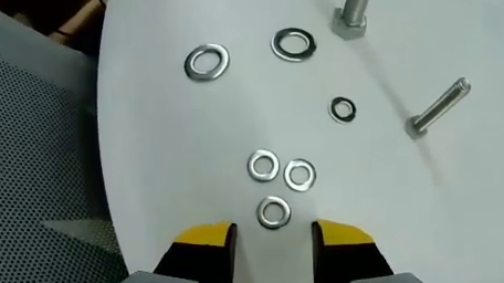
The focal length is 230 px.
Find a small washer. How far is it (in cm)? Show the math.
Location: (272, 200)
Edges: (261, 225), (285, 201)
Span in the image = sqrt((285 - 261)**2 + (225 - 201)**2) = 34 px
Real span ~ 1.9 cm
Distance from the camera = focal length * real span / span in the image = 230 * 1.9 / 34 = 12.9 cm
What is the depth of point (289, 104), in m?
0.16
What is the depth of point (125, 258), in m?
0.12
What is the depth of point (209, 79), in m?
0.17
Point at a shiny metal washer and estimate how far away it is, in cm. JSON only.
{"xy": [193, 73], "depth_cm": 17.2}
